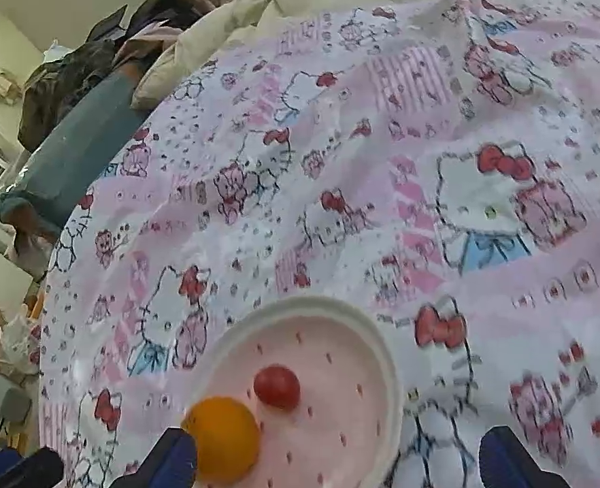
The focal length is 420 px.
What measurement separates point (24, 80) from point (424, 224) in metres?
3.431

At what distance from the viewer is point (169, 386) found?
35.3 cm

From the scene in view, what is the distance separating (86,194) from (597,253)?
0.615 m

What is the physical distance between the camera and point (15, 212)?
1.656ft

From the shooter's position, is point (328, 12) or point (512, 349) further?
point (328, 12)

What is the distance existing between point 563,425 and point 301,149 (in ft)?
1.293

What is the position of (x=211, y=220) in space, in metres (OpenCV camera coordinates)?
(-0.104, -0.030, 0.491)

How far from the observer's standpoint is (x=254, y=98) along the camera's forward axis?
1.911 feet

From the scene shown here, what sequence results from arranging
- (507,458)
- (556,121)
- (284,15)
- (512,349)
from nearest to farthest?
(507,458)
(512,349)
(556,121)
(284,15)

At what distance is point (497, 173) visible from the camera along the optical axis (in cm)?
31.2

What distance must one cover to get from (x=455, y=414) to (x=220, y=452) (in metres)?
0.156

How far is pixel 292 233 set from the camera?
0.381m

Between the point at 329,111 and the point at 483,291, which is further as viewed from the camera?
the point at 329,111

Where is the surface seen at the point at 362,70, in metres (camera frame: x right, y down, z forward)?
(0.070, -0.210, 0.468)

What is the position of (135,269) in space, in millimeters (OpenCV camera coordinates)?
(-201, 24, 485)

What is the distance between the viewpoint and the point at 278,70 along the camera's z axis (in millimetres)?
617

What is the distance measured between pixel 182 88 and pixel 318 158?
1.258 ft

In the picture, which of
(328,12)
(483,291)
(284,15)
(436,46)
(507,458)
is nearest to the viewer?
(507,458)

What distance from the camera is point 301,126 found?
0.494m

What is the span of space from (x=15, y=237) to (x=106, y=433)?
0.649 metres

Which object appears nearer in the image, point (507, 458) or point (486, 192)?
point (507, 458)

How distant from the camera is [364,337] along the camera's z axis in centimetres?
27.7

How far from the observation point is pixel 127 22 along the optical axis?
1.282 m
